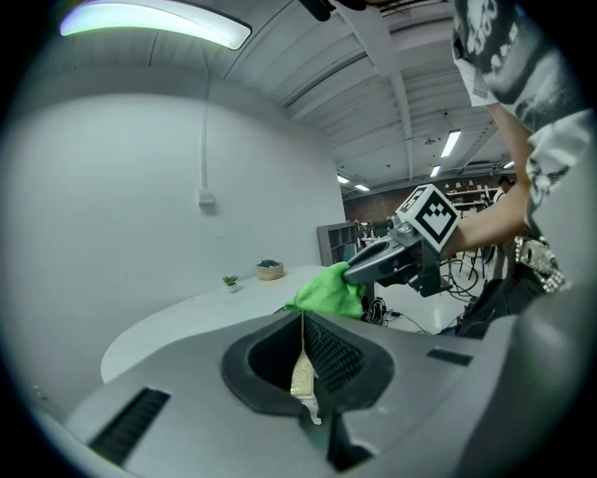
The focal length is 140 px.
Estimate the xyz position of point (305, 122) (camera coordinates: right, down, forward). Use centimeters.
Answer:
(7.2, -169.3, 169.1)

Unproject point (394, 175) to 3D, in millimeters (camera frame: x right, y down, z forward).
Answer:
(3442, -2344, 4361)

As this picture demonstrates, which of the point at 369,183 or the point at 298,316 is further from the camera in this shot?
the point at 369,183

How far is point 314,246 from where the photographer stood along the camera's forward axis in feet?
5.170

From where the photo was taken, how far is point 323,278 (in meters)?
0.219

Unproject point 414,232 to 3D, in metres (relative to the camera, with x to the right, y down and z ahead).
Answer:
(0.161, -0.009, 0.167)

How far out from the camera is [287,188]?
1.328 m

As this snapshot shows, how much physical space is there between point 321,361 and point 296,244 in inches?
50.27

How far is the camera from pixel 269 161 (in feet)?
3.869

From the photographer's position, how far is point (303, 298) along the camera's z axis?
8.25 inches

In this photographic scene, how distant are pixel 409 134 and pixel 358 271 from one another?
3.165 meters

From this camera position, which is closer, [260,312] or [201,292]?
[260,312]

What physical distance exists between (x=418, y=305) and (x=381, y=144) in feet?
10.417

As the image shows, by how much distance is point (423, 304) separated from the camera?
1538mm

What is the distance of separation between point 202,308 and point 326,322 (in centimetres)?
71.0

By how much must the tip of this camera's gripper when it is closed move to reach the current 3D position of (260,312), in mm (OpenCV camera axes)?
(-163, 230, 392)

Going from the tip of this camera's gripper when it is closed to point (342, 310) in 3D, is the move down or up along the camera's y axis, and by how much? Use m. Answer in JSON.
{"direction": "down", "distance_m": 0.055}

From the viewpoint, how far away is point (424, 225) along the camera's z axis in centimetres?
14.6

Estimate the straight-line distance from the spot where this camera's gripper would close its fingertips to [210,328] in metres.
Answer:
0.514

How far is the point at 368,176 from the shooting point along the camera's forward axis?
176.02 inches

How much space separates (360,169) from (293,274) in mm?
4221

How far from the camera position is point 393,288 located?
2.247m

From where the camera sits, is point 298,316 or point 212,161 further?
point 212,161

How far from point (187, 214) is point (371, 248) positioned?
0.943 m

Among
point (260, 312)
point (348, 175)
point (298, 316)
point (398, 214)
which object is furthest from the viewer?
point (348, 175)

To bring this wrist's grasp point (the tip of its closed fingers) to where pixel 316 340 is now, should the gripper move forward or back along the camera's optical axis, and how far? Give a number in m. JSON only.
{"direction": "back", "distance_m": 0.022}

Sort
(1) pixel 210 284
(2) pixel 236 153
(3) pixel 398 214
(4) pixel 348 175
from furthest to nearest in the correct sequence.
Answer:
(4) pixel 348 175 > (2) pixel 236 153 > (1) pixel 210 284 > (3) pixel 398 214
